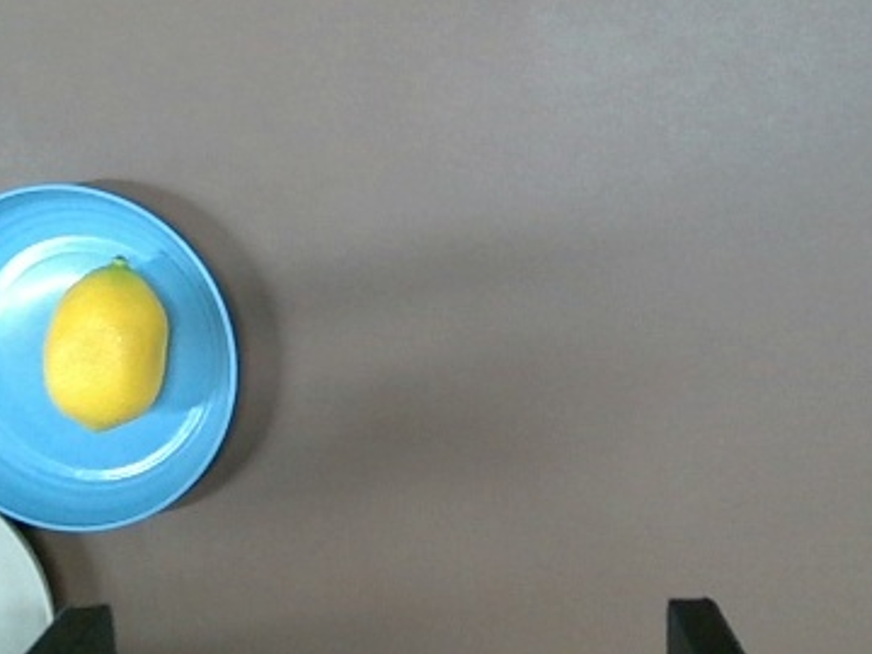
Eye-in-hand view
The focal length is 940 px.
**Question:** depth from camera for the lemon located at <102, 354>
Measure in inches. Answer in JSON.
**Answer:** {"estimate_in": 18.8}

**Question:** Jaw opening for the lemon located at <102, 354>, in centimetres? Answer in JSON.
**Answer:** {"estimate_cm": 6.9}

